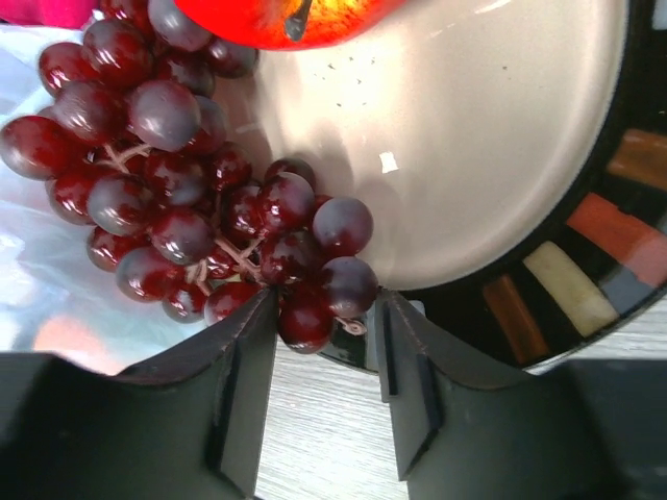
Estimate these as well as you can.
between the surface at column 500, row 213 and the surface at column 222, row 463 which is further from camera the surface at column 500, row 213
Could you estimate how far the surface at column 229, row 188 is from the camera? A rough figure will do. ~15 cm
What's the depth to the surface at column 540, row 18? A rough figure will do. ~10 cm
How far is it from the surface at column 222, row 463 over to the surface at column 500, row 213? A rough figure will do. ~10 cm
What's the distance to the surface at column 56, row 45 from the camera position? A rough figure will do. ~13 cm
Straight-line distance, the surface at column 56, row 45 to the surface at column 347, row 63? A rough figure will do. ~10 cm
